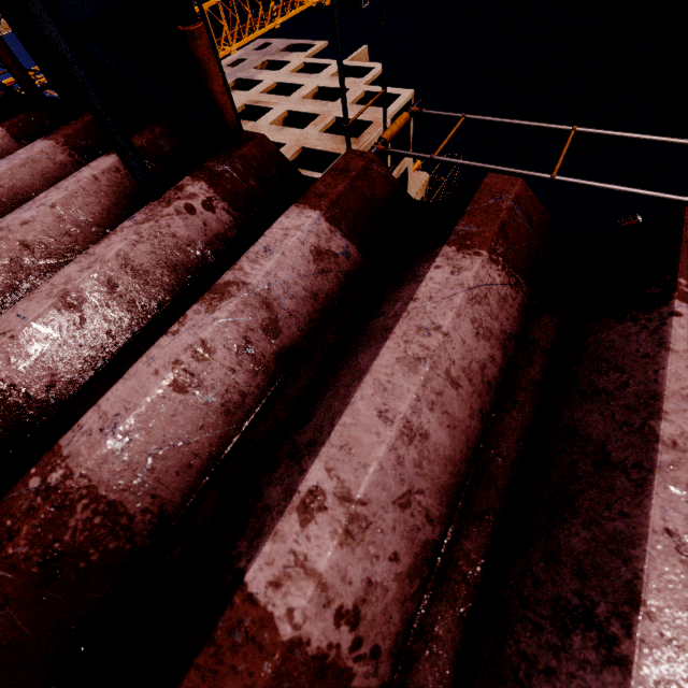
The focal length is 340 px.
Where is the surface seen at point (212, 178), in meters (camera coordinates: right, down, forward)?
(-0.48, -0.60, 1.26)

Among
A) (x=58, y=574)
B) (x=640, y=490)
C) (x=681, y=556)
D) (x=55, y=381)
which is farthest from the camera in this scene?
(x=55, y=381)

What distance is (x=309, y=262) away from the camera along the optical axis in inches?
39.6

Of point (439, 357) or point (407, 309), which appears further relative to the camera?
point (407, 309)

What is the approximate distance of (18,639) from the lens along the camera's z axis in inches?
23.3

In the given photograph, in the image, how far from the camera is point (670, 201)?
1.52 meters

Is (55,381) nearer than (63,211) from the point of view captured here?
Yes

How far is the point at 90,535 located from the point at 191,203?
3.34 feet

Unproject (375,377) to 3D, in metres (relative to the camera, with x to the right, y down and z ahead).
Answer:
(0.07, 0.07, 0.71)

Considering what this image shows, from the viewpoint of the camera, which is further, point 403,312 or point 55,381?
point 55,381

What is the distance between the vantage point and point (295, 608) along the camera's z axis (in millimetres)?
510

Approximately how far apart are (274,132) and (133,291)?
83.5 feet

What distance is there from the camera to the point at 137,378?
0.78 meters

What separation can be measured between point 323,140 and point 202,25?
22899mm

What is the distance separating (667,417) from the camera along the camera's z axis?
23.6 inches

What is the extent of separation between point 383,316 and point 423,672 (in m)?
0.68

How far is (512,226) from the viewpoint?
3.14 feet

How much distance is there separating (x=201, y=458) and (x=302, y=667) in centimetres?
44

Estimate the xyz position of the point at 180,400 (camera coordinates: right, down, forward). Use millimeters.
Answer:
(-371, 128, 778)

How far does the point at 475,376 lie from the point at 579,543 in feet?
1.13

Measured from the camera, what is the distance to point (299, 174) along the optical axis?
1.45 meters

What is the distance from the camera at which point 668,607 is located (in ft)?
1.52

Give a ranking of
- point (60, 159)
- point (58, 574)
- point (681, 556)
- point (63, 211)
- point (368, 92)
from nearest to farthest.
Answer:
point (681, 556) < point (58, 574) < point (63, 211) < point (60, 159) < point (368, 92)
